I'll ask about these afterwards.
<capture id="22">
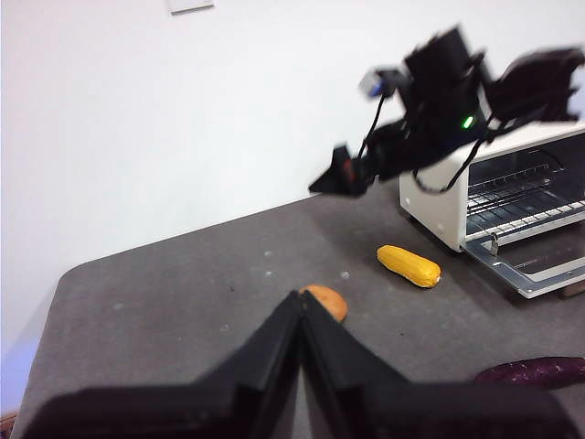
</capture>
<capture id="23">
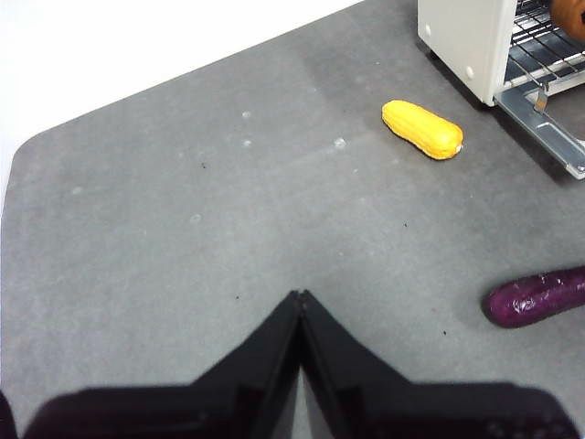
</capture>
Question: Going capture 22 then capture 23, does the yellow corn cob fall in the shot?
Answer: no

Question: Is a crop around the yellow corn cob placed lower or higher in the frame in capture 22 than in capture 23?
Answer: lower

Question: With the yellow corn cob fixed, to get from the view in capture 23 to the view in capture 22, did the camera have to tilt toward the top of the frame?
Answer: yes

